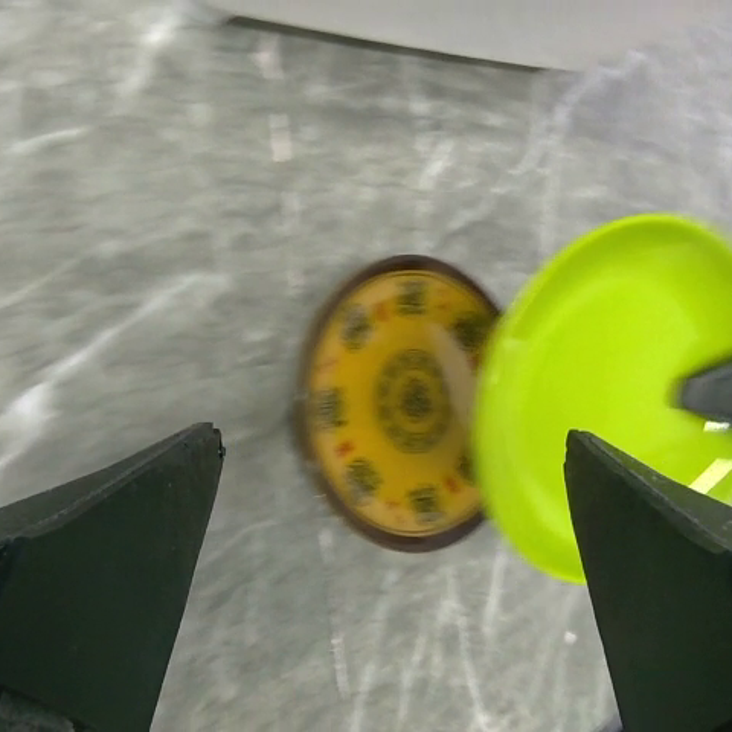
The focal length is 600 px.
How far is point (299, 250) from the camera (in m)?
0.29
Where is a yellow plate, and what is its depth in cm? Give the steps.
Pixel: (395, 343)
Edge pixels: (382, 545), (406, 256)
Span in the image = sqrt((406 - 382)^2 + (545 - 256)^2) = 290 px
Physical span: about 14.4 cm
Distance = focal length * physical span / span in the image = 600 * 14.4 / 290 = 29.8 cm
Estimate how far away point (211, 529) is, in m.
0.25
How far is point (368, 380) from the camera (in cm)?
30.1
